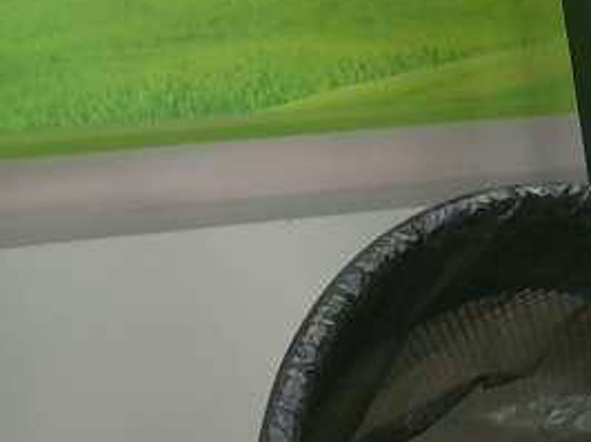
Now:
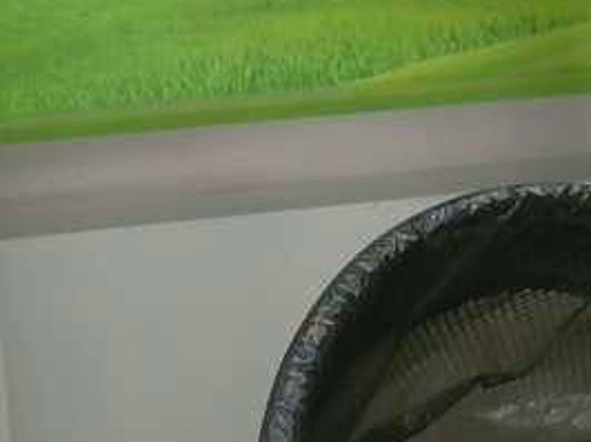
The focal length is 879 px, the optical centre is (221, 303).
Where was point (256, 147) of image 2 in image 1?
[178, 169]
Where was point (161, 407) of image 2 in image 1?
[88, 413]
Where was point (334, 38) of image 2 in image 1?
[251, 67]
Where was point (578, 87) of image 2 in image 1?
[476, 114]
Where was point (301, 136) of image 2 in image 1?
[220, 158]
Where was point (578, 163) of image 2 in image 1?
[476, 184]
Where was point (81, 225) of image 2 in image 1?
[12, 241]
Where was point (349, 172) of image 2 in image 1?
[265, 192]
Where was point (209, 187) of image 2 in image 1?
[134, 206]
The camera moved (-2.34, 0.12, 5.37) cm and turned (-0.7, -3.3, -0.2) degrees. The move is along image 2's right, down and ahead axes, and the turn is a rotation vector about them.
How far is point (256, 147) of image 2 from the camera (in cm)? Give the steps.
In image 1: (178, 169)
Lens distortion: small
Without the rotation = (178, 169) rotated by (0.7, 3.3, 0.2) degrees = (229, 158)
Parallax in x = 229 - 256 = -27 px
Pixels from centre = 229 - 221 = 8 px
Depth = (focal length * move right - pixels from centre * move ahead) / parallax = (879 * (-2.34) - 8 * 5.37) / (-27) = (-2056.86 - 42.96) / (-27) = -2099.82 / (-27) = 77.8 cm
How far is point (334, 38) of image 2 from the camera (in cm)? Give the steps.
In image 1: (251, 67)
Lens distortion: small
Without the rotation = (251, 67) rotated by (0.7, 3.3, 0.2) degrees = (303, 55)
Parallax in x = 303 - 334 = -31 px
Pixels from centre = 303 - 221 = 82 px
Depth = (focal length * move right - pixels from centre * move ahead) / parallax = (879 * (-2.34) - 82 * 5.37) / (-31) = (-2056.86 - 440.34) / (-31) = -2497.2 / (-31) = 80.6 cm
